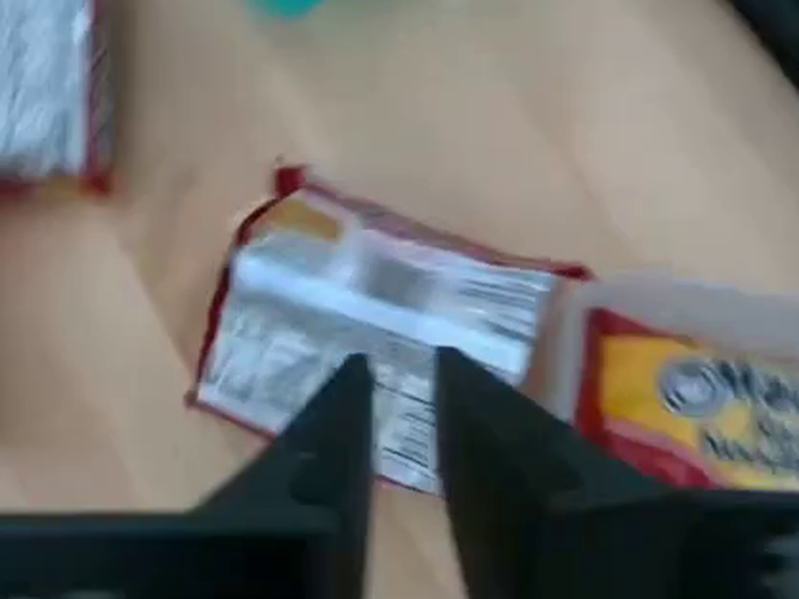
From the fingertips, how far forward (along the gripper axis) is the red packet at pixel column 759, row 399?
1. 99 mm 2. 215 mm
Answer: 1
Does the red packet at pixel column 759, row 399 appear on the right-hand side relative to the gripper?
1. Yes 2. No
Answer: 1
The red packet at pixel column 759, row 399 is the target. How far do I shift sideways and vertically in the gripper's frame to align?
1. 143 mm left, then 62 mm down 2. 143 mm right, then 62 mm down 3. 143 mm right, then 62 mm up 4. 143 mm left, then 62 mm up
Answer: 2
